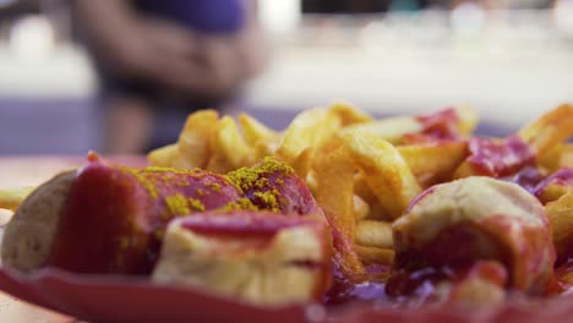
Which one is closer to the lens, the food on plate seen at (249,256) or the french fry seen at (336,190), in this image?
the food on plate
For this image, is the camera closer to pixel (456,206) or not, when compared with pixel (480,162)?
yep
Would you say pixel (138,201) or pixel (562,218) is farther from the camera?
pixel (562,218)
